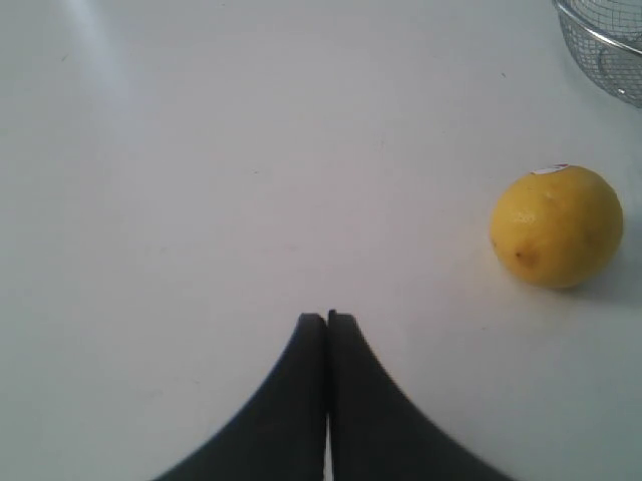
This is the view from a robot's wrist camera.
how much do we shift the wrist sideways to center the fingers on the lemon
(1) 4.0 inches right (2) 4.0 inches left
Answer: 1
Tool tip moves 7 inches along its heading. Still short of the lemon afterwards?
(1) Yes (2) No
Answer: 2
